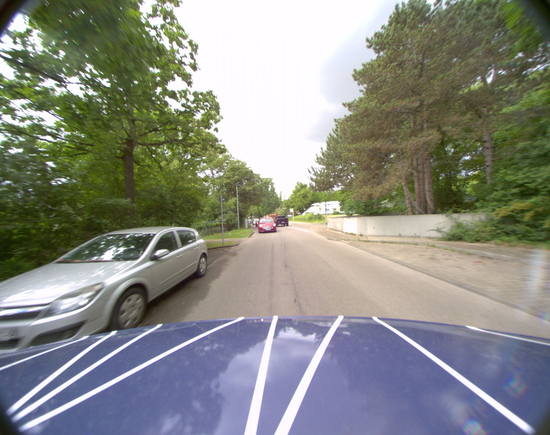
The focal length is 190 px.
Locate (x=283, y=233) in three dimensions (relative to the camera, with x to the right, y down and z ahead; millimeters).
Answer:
(731, 1368, 18573)

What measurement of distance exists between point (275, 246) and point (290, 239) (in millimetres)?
3409

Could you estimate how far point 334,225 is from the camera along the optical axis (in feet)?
52.6

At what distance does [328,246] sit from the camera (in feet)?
32.9

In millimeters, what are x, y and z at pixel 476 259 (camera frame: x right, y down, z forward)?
(6245, 1248, 6027)

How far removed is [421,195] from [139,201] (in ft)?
46.9

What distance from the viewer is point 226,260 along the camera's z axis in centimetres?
789

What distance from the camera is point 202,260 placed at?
5498 mm

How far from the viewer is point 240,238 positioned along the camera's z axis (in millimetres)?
15826

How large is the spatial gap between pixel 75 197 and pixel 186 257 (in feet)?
11.2

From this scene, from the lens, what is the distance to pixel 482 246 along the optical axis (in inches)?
285

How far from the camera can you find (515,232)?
21.8 ft

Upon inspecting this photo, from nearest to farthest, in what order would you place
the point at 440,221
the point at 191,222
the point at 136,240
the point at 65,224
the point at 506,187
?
the point at 136,240, the point at 65,224, the point at 506,187, the point at 440,221, the point at 191,222

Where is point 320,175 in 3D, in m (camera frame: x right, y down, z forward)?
(6.06, -5.96, 26.12)

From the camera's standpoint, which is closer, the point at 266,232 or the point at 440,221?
the point at 440,221

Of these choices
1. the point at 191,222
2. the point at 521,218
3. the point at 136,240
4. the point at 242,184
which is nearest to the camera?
the point at 136,240

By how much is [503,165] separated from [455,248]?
9.03 metres

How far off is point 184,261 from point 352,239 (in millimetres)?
9396

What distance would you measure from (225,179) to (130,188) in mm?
21768

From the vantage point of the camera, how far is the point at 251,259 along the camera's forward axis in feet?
26.1

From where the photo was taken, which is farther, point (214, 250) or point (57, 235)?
point (214, 250)

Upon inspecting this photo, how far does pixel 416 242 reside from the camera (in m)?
8.90
